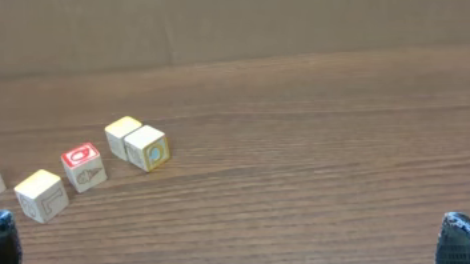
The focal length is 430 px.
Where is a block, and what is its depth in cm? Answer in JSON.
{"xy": [40, 192], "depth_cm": 36.8}
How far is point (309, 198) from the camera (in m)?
0.360
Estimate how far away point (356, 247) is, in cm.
30.9
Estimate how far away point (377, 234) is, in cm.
31.6
